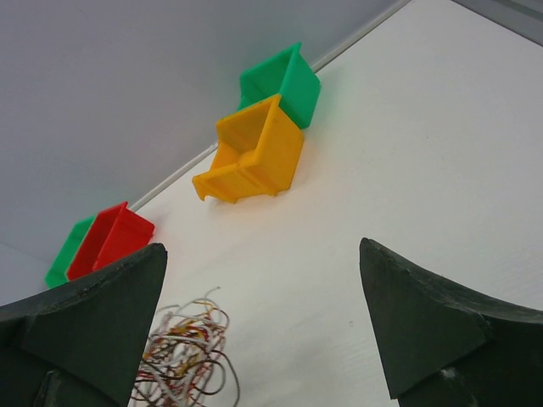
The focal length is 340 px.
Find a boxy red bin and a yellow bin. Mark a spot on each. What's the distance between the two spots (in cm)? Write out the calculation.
Boxy red bin: at (120, 232), depth ~ 61.3 cm
Yellow bin: at (260, 142), depth ~ 43.2 cm
Gap across the image ~ 29.6 cm
Depth gap = 61.3 - 43.2 = 18.1 cm
Total distance = sqrt(gap across the image**2 + depth gap**2) = sqrt(29.6**2 + 18.1**2) = 34.7 cm
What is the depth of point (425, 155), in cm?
35.9
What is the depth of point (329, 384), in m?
0.291
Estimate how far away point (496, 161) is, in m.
0.305
